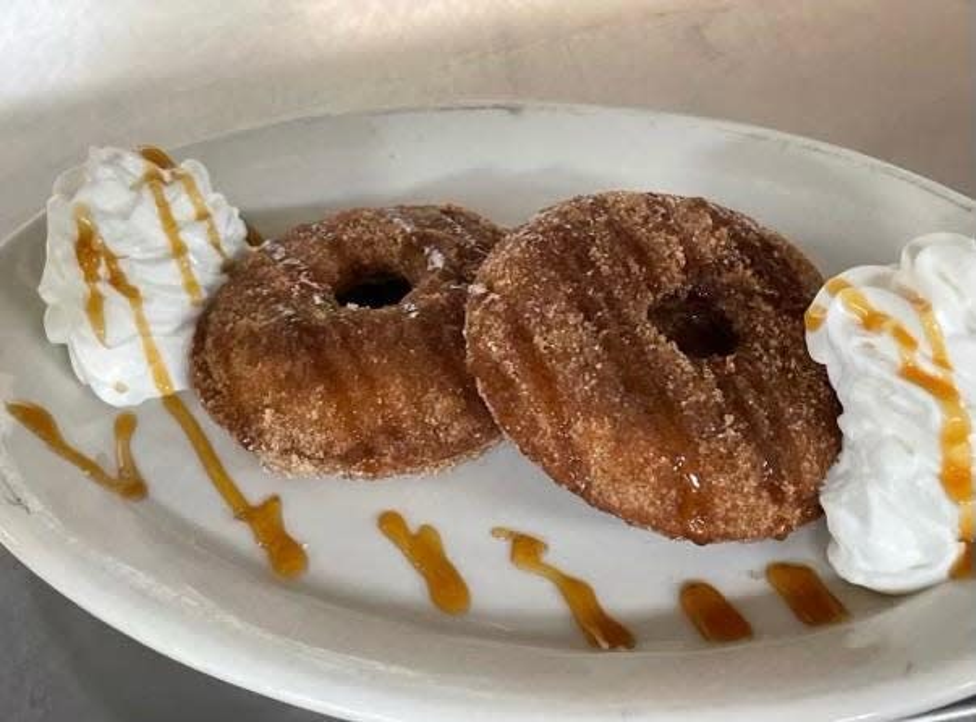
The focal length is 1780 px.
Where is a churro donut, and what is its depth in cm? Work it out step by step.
Location: (657, 365)
Endpoints: (502, 242), (819, 510)
Apparent span = sqrt((819 - 502)^2 + (510 - 242)^2) = 415 px
True span: about 8.0 cm
Depth = focal length * true span / apparent span = 1780 * 8.0 / 415 = 34.3 cm
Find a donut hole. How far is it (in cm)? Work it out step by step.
Location: (695, 324)
Endpoints: (654, 305), (735, 347)
Apparent span = sqrt((735 - 654)^2 + (347 - 305)^2) = 91 px
True span: about 1.9 cm
Depth = focal length * true span / apparent span = 1780 * 1.9 / 91 = 37.2 cm
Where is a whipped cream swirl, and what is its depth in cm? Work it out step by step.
Location: (143, 254)
Endpoints: (107, 400), (152, 164)
Apparent span = sqrt((152 - 107)^2 + (400 - 164)^2) = 240 px
True span: about 5.1 cm
Depth = focal length * true span / apparent span = 1780 * 5.1 / 240 = 37.8 cm
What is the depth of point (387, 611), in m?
0.336
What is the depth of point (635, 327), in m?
0.346
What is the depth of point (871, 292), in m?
0.337
